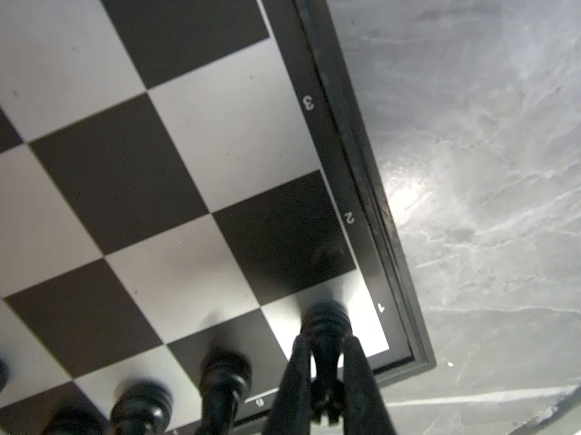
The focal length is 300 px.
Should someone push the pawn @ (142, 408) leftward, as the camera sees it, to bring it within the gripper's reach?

no

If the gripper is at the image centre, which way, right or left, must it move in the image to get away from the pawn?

right

